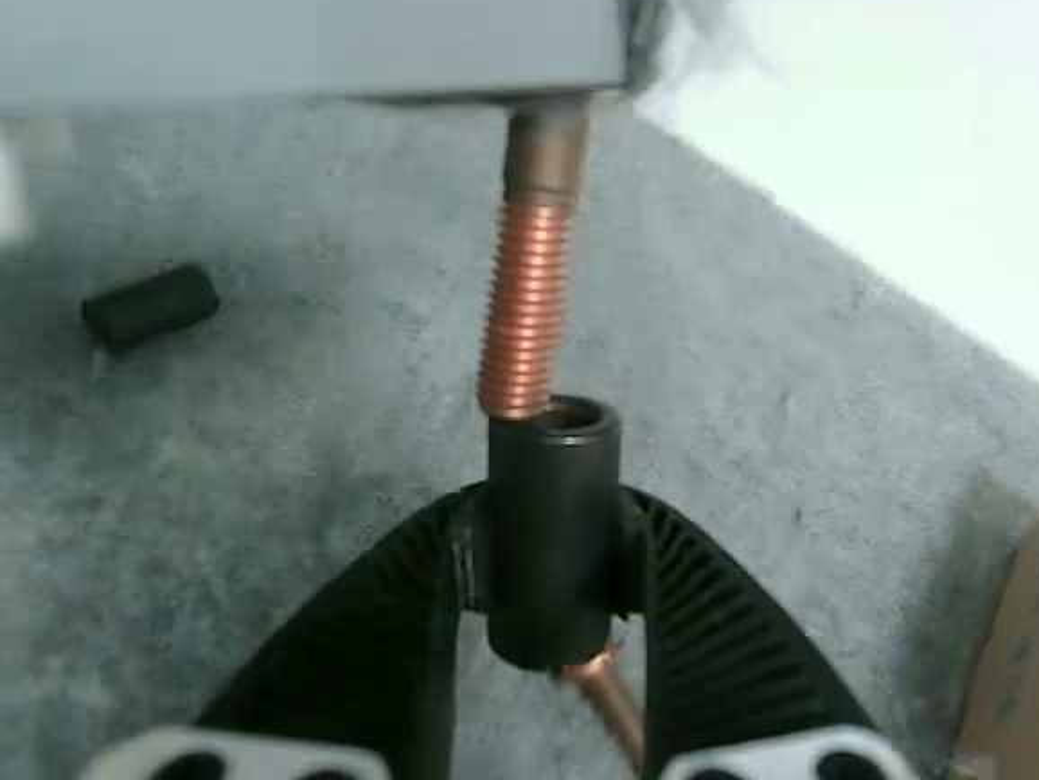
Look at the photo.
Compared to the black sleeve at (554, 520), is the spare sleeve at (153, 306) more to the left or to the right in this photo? Left
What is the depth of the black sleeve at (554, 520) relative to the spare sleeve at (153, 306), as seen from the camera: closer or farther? Closer
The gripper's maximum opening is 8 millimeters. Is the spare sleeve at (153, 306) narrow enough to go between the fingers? No
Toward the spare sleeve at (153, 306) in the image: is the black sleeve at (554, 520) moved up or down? Up
